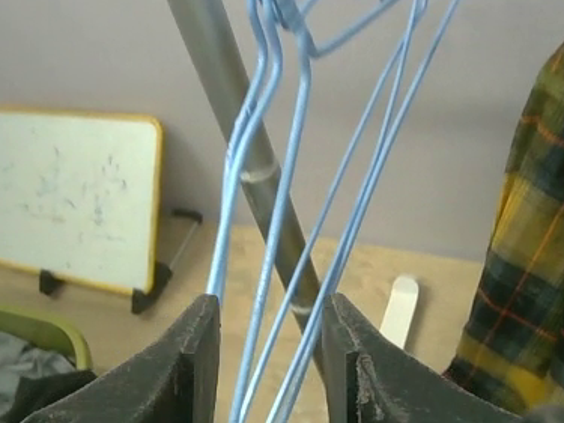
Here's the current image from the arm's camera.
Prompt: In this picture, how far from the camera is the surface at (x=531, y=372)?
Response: 0.429m.

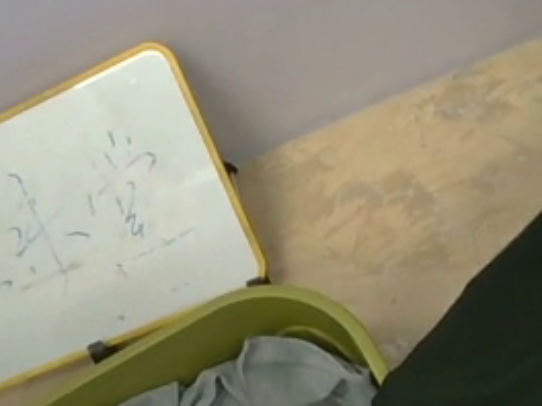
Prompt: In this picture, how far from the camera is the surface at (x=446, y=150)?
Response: 0.698m.

